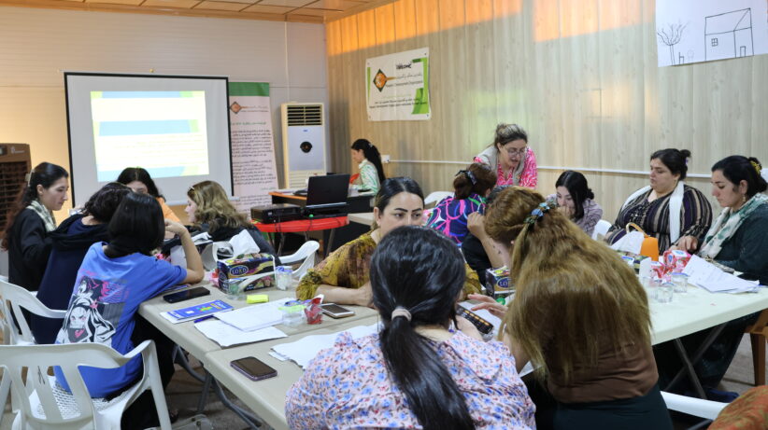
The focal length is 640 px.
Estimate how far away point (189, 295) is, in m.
2.941
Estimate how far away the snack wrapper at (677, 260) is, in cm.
305.1
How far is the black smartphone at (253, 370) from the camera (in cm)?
199.0
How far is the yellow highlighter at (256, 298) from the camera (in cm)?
283.9
